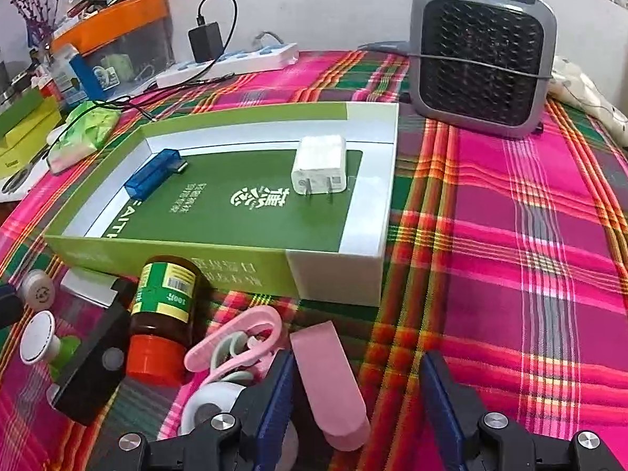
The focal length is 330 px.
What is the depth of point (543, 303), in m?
0.144
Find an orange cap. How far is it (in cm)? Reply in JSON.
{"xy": [155, 361], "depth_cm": 11.1}
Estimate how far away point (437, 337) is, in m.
0.138
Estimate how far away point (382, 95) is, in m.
0.300
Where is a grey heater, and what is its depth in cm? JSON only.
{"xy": [482, 55], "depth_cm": 18.9}
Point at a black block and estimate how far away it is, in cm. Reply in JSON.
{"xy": [94, 361], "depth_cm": 11.1}
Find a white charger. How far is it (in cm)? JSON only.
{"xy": [320, 163], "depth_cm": 18.6}
